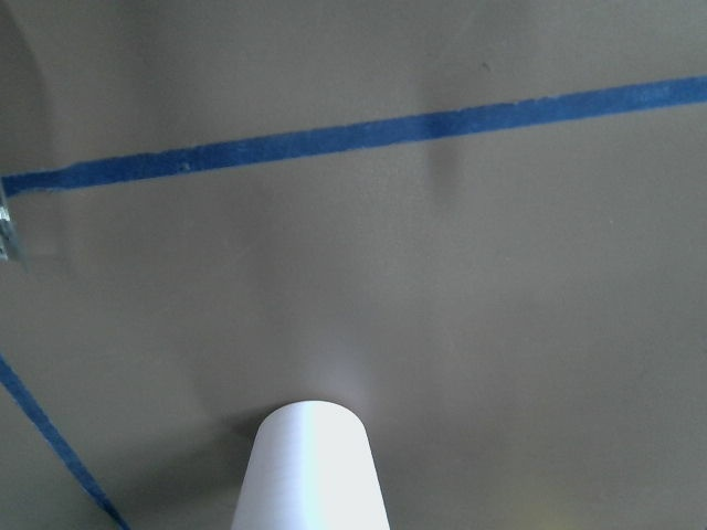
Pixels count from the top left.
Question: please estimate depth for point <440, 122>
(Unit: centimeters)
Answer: Around 18.0 centimeters.

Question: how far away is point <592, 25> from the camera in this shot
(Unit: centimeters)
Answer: Around 16.4 centimeters.

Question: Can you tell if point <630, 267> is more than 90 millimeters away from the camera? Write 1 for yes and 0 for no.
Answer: 1

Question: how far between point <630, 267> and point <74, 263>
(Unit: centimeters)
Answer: Around 23.3 centimeters.

